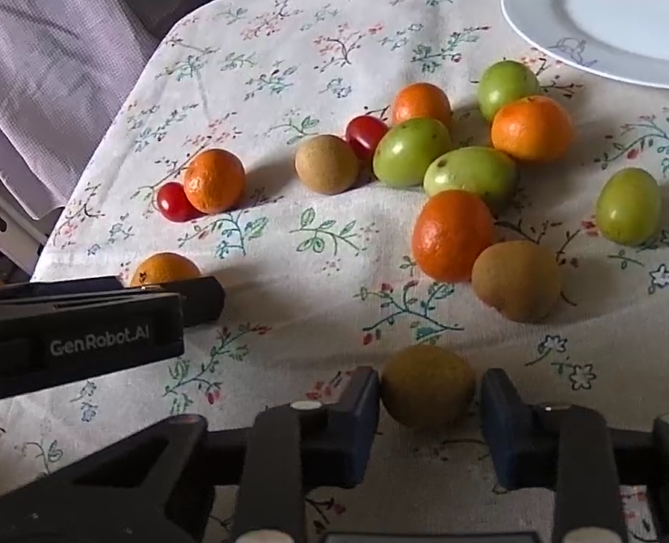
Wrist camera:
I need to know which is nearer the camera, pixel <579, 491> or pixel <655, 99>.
pixel <579, 491>
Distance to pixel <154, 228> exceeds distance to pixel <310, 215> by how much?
~1.7 inches
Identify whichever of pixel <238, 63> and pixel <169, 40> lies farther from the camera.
pixel <169, 40>
